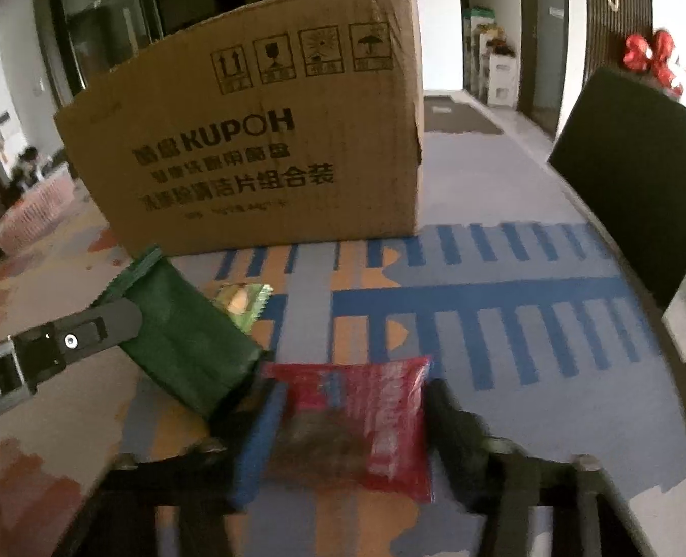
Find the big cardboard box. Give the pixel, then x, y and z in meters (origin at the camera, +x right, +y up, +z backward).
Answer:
(268, 143), at (-0.039, 0.070, -0.149)

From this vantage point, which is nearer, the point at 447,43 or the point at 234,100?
the point at 234,100

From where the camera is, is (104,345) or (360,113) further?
(360,113)

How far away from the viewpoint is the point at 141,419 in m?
0.130

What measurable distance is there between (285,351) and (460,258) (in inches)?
4.45

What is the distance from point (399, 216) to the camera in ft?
0.596

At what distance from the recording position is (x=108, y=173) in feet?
0.521

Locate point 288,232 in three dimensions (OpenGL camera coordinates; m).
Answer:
(-0.035, 0.029, -0.198)

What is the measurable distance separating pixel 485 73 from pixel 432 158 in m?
3.482

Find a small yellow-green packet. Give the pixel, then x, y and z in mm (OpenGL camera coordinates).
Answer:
(243,300), at (-53, -11, -160)

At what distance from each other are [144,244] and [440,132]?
1.062 feet

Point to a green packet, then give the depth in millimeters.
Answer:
[187,336], 129 millimeters

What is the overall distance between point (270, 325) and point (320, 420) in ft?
0.238

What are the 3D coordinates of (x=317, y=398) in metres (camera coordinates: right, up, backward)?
(-0.010, -0.044, -0.108)

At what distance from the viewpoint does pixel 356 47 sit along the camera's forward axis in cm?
10.9

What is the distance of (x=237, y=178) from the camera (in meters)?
0.166

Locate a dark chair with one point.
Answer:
[644,174]

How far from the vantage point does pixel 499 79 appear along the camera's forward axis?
8.169ft

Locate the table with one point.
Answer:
(527,317)

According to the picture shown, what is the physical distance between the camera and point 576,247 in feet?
0.564

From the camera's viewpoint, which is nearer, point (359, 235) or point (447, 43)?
point (359, 235)

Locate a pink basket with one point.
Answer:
[39,209]

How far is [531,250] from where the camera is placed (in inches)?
6.92
